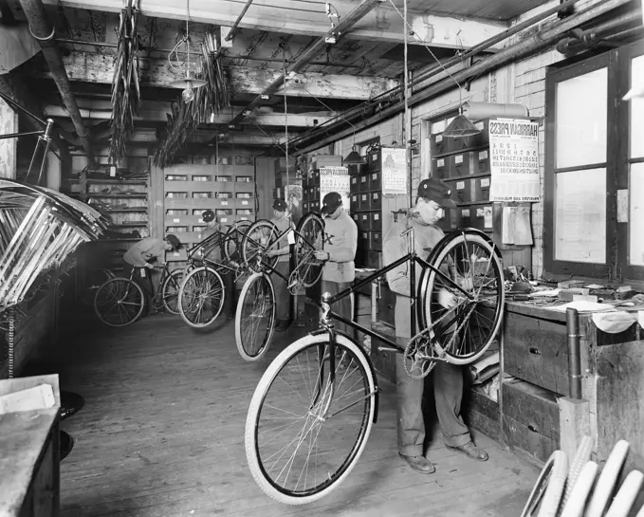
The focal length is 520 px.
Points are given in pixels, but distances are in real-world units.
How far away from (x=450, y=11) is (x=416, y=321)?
3138mm

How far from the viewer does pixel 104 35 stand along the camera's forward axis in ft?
16.8

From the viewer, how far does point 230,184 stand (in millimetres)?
10055

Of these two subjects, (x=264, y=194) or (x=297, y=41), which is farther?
(x=264, y=194)

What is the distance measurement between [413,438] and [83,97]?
6602mm

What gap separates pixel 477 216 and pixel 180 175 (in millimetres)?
6555

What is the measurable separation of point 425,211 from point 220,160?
8.11 metres

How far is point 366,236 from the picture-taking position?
22.3 ft

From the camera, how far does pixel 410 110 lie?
6193 millimetres

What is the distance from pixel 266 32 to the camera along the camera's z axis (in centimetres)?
519

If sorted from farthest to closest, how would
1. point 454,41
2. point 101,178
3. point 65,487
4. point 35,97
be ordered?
point 101,178, point 35,97, point 454,41, point 65,487

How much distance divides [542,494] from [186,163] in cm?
904

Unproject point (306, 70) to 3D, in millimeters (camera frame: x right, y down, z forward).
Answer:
(-184, -2279, 6334)

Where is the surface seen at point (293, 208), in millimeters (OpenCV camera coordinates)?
(-452, -799, 8289)

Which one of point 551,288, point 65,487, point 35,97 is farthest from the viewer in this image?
point 35,97

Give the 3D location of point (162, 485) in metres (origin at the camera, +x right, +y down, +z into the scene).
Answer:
(-0.86, 1.23, 2.83)

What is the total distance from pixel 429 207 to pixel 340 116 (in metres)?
4.82

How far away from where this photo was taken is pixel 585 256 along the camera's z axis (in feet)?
12.6

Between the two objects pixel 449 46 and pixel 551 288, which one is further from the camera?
pixel 449 46

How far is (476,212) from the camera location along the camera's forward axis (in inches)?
187

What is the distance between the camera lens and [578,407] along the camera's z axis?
2470 mm

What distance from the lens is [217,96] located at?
17.8 ft
